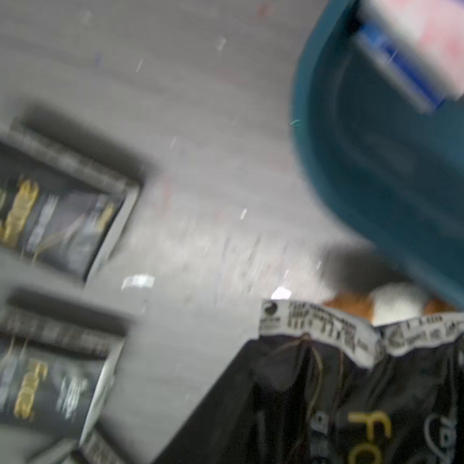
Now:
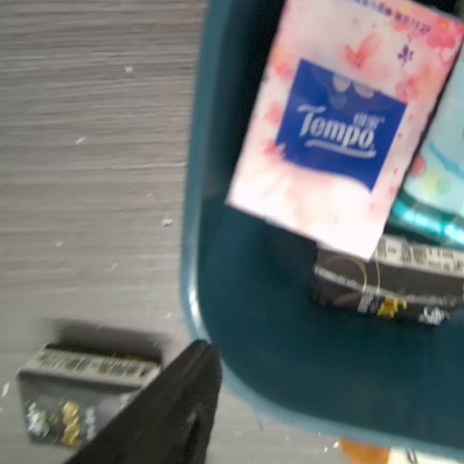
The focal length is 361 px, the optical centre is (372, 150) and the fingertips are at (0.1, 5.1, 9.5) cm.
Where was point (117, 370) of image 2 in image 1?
[95, 173]
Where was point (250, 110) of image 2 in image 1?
out of view
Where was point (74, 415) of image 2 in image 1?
[30, 196]
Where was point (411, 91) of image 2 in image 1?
out of view
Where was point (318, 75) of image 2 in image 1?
out of view
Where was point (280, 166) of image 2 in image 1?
out of view
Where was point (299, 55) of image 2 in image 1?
out of view
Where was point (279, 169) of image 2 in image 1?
out of view
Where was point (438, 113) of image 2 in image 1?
out of view
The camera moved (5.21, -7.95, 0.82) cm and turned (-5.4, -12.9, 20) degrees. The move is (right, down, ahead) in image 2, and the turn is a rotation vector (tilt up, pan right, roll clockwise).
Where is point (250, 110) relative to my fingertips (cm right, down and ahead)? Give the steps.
Match in image 1: out of view, so can't triangulate
Depth ~ 11.1 cm
Right of the camera = (x - centre x) * depth / focal length = (250 - 372) * 11.1 / 361 = -3.8 cm
Down from the camera = (y - centre y) * depth / focal length = (110 - 150) * 11.1 / 361 = -1.2 cm
From the fingertips = (right, down, depth) - fingertips = (-3.8, -1.2, 11.1) - (0.1, 5.1, 9.5) = (-3.9, -6.3, 1.6) cm
Would the fingertips close on that exact spot? no
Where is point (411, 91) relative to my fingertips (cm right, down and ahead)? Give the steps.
Match in image 1: out of view, so can't triangulate
Depth ~ 10.1 cm
Right of the camera ~ 1.1 cm
Down from the camera ~ -1.5 cm
From the fingertips = (right, down, depth) - fingertips = (1.1, -1.5, 10.1) - (0.1, 5.1, 9.5) = (1.0, -6.6, 0.6) cm
Would the fingertips close on that exact spot? no
